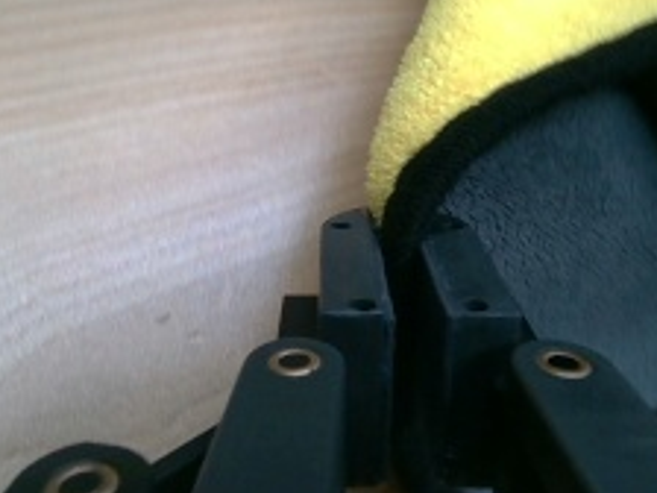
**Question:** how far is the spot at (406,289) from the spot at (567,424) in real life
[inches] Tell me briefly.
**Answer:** Measured in 3D, the distance from the spot at (567,424) to the spot at (406,289) is 1.5 in.

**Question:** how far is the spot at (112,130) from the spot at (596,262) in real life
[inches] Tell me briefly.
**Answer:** Measured in 3D, the distance from the spot at (596,262) to the spot at (112,130) is 4.7 in.

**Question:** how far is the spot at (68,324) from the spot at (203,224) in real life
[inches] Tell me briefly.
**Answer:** Measured in 3D, the distance from the spot at (203,224) to the spot at (68,324) is 1.3 in.

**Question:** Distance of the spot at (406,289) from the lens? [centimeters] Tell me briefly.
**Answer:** The z-distance from the camera to the spot at (406,289) is 9.7 cm.

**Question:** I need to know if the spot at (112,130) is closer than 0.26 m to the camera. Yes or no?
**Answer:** yes

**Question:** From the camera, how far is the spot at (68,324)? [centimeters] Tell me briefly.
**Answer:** Along the camera's viewing axis, the spot at (68,324) is 11.4 cm out.

